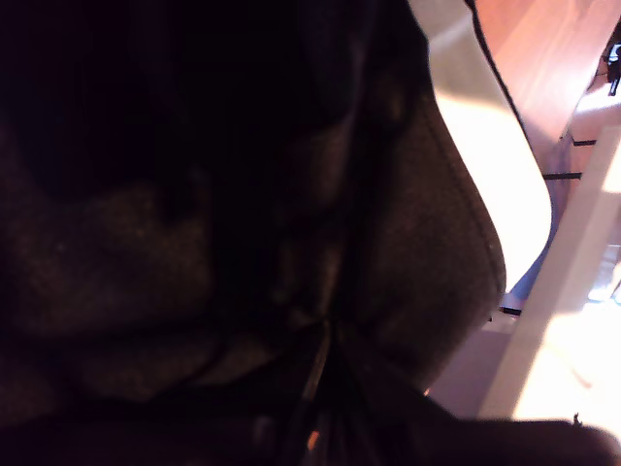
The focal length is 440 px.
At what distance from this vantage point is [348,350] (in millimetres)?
108

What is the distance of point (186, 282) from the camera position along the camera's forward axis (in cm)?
11.2

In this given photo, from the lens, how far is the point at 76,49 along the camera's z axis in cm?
9.5

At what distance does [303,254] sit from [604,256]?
320 millimetres

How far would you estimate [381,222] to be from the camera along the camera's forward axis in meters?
0.13

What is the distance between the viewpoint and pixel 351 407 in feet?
0.31

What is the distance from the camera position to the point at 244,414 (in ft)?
0.26

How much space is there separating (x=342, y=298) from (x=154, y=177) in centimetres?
6.3

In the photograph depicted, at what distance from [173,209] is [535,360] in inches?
10.04

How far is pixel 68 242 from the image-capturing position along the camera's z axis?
9.5 cm

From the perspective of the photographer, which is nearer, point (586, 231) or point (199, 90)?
point (199, 90)

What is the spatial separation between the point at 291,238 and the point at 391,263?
0.03 meters

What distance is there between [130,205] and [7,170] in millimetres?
24

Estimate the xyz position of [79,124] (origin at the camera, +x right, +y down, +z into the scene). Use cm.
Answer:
(-5.3, -2.6, 9.6)

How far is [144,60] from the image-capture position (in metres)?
0.10

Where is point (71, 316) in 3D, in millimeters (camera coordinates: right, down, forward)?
(-55, 16, 97)

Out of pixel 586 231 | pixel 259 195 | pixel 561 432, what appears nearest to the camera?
pixel 561 432

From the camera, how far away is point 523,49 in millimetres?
259

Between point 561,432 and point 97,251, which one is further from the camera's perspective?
point 97,251

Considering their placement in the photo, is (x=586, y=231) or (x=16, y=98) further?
(x=586, y=231)

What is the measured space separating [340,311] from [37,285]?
0.08 m

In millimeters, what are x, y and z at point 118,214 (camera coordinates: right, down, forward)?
(-47, -6, 101)

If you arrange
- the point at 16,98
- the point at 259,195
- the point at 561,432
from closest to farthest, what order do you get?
the point at 561,432, the point at 16,98, the point at 259,195
